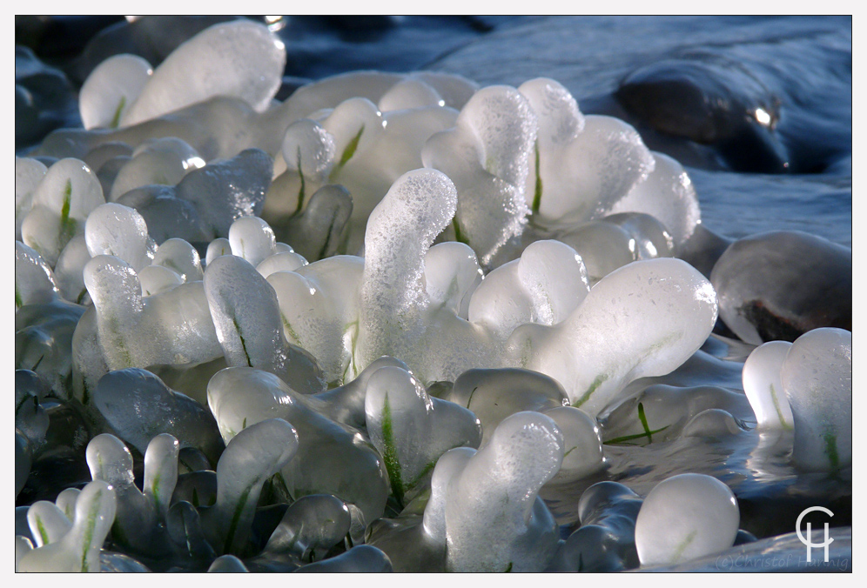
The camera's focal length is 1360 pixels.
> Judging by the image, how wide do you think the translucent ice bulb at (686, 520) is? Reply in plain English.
The translucent ice bulb at (686, 520) measures 3.5cm across.
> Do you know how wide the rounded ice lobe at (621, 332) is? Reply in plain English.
Measured across, the rounded ice lobe at (621, 332) comes to 4.1cm.
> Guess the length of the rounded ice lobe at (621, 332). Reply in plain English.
A ruler laid along the rounded ice lobe at (621, 332) would read about 8.3cm.
